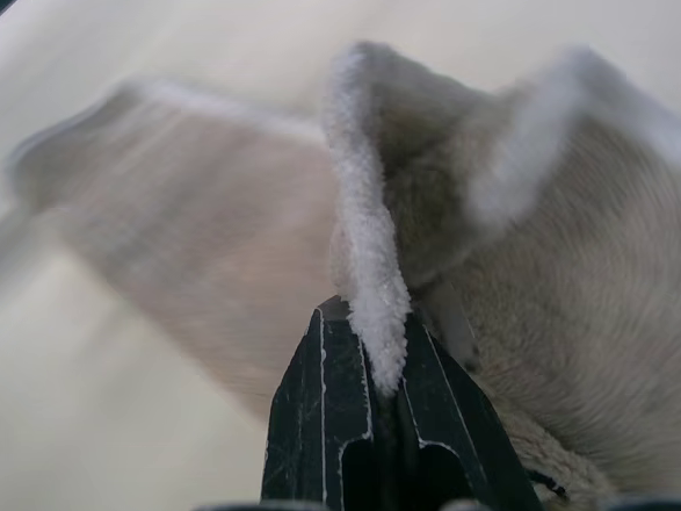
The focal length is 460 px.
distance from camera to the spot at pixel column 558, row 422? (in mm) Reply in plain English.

The depth of the spot at pixel column 558, row 422 is 86 millimetres.

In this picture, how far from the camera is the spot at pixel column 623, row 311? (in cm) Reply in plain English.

The depth of the spot at pixel column 623, row 311 is 9.0 centimetres.

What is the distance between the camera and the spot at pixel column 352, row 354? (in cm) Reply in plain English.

Looking through the camera, the spot at pixel column 352, row 354 is about 6.8 centimetres away.

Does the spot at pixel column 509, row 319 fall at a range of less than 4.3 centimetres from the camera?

No

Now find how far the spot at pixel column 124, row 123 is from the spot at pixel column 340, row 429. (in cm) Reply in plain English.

The segment joining the spot at pixel column 340, row 429 and the spot at pixel column 124, row 123 has a length of 24.0 centimetres.

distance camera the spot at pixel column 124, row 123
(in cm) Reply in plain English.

The distance from the camera to the spot at pixel column 124, row 123 is 24.5 centimetres.

